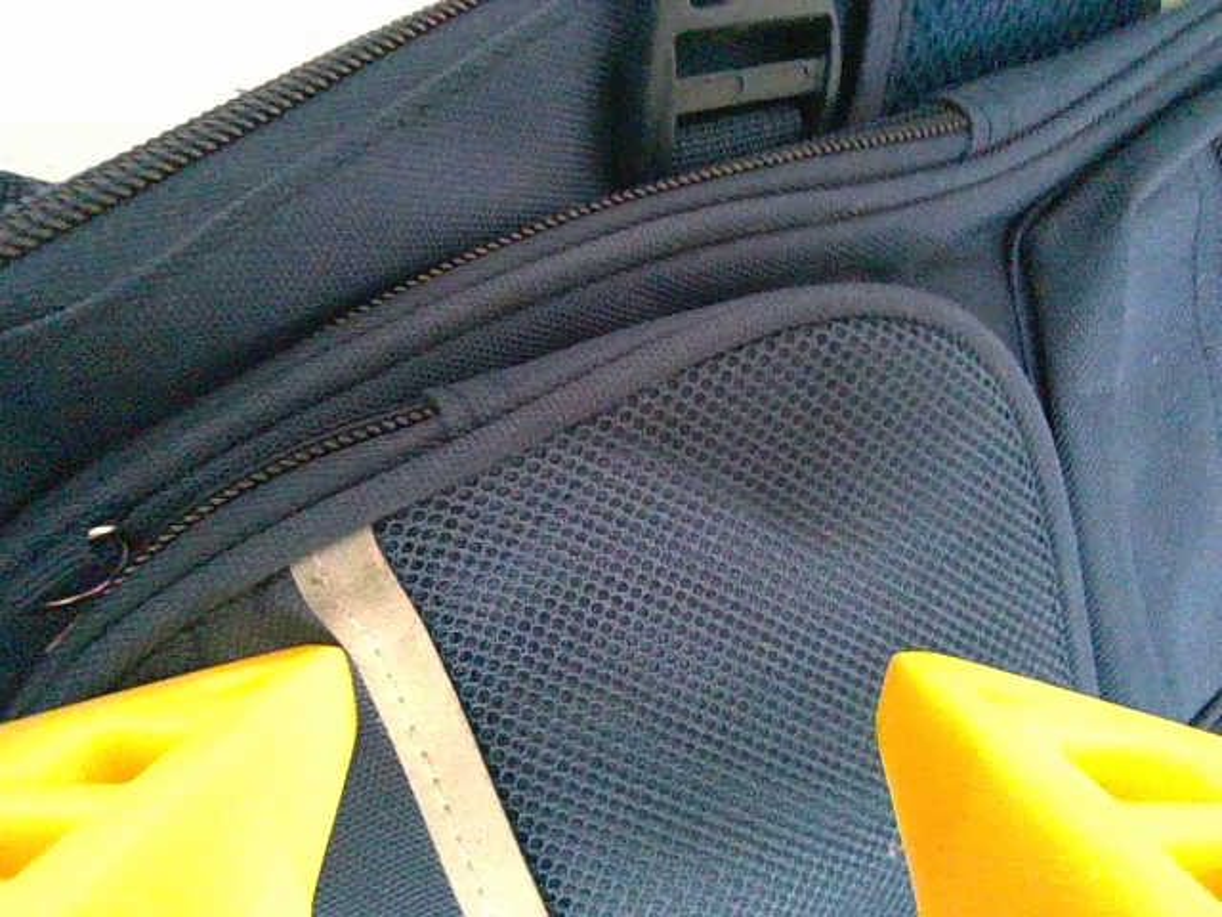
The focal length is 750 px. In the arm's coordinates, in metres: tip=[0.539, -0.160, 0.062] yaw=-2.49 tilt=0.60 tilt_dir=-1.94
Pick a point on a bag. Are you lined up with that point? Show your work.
Bag: at (850, 390)
Going straight down, the gripper lands at: (585, 662)
Gap right in the picture: about 0.044 m
Gap up in the picture: about 0.034 m
Picture right, in the arm's axes = (cos(yaw), sin(yaw)) = (cos(-2.49), sin(-2.49)) = (-0.795, -0.606)
Picture up, in the arm's axes = (-sin(yaw), cos(yaw)) = (0.606, -0.795)
Move = gap right * picture right + gap up * picture up = 0.044 * (-0.795, -0.606) + 0.034 * (0.606, -0.795) = (-0.014, -0.054) m
New position = tip + move = (0.539, -0.160) + (-0.014, -0.054) = (0.525, -0.214) m
Length of the move = sqrt((-0.014)^2 + (-0.054)^2) = 0.056 m
Lined up (within 0.02 m)? 0.056 >= 0.02, so no
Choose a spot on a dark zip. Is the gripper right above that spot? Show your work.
Dark zip: at (100, 190)
Going straight down, the gripper lands at: (585, 662)
Gap right in the picture: about -0.052 m
Gap up in the picture: about 0.061 m
Picture right, in the arm's axes = (cos(yaw), sin(yaw)) = (cos(-2.49), sin(-2.49)) = (-0.795, -0.606)
Picture up, in the arm's axes = (-sin(yaw), cos(yaw)) = (0.606, -0.795)
Move = gap right * picture right + gap up * picture up = -0.052 * (-0.795, -0.606) + 0.061 * (0.606, -0.795) = (0.078, -0.017) m
New position = tip + move = (0.539, -0.160) + (0.078, -0.017) = (0.617, -0.177) m
Length of the move = sqrt(0.078^2 + (-0.017)^2) = 0.080 m
Lined up (within 0.02 m)? 0.080 >= 0.02, so no
